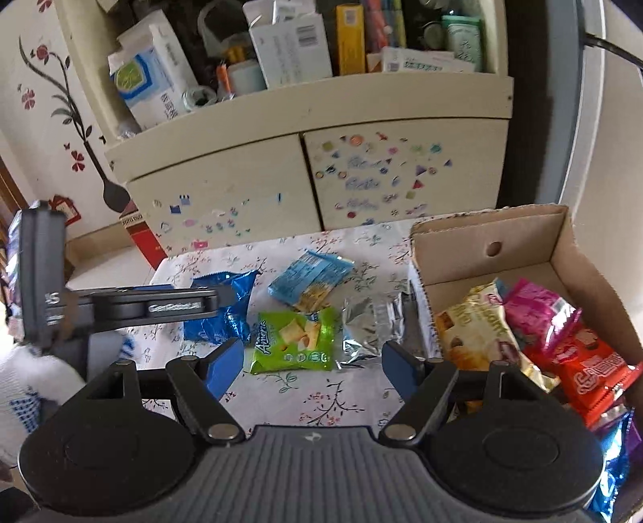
> Estimate the distance from the camera to the spot at pixel (143, 105). Give it in inches.
Around 10.8 inches
> Could you check which is nearer to the camera, the spot at pixel (423, 328) or the spot at pixel (323, 326)?
The spot at pixel (423, 328)
> How much distance separates the camera from the spot at pixel (300, 198) (inches)?
Around 14.1 inches
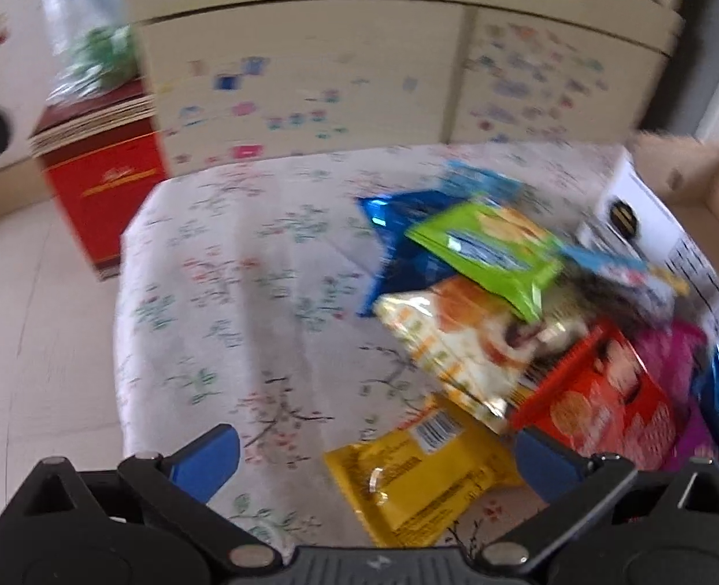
> Estimate the distance from the camera to the spot at pixel (511, 248). Give it in inches.
Around 7.8 inches
> Could you check which is nearer to the camera, the spot at pixel (99, 372) or the spot at pixel (235, 223)?
The spot at pixel (235, 223)
> How much distance separates the camera from the spot at pixel (68, 333) (inches)?
Around 21.8 inches
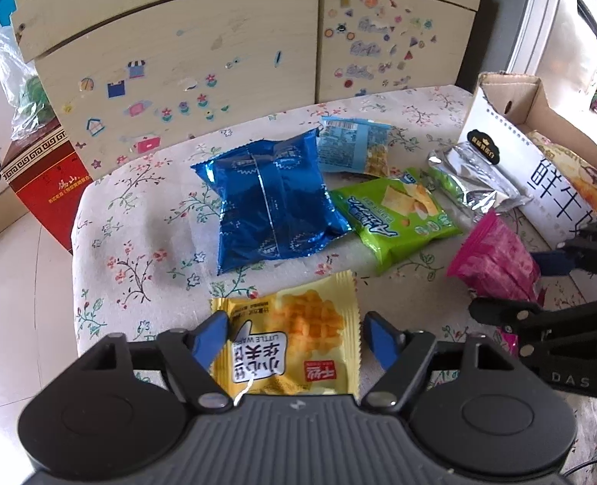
> Estimate the distance from the camera to the spot at pixel (70, 280). Give it in inches.
Around 18.1 inches
> Could you check which is nearer to the camera, the spot at pixel (238, 129) or the spot at pixel (423, 351)?
The spot at pixel (423, 351)
> How much distance separates the camera from the spot at pixel (421, 267) (inches)?
Around 6.9 inches
